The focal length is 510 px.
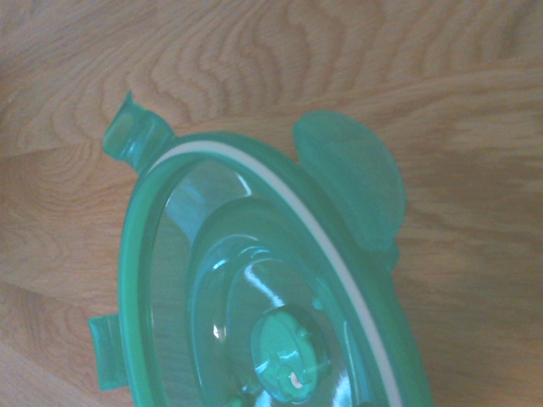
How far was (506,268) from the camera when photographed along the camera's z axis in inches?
5.27

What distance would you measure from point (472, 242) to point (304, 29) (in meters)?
0.094

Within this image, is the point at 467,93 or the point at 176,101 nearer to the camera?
the point at 467,93

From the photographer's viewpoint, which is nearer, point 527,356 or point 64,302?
point 527,356

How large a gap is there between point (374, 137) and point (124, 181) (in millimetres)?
160

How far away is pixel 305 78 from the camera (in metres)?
0.183

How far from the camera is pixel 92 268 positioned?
30.3 centimetres

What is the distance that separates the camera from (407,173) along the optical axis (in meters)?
0.154

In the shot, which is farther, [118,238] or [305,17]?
[118,238]

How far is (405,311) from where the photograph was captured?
0.155 meters

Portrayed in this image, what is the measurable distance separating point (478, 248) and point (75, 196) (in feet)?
0.831

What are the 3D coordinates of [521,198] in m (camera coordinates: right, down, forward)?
(0.063, 0.000, 0.131)

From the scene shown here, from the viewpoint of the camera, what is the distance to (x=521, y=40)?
13.1 cm

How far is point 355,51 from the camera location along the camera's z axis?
0.168 meters

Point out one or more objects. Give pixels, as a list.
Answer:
- lid (255, 289)

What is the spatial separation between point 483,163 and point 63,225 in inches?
10.80

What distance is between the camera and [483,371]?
13.9 centimetres

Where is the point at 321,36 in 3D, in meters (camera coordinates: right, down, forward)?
(0.017, -0.056, 0.178)
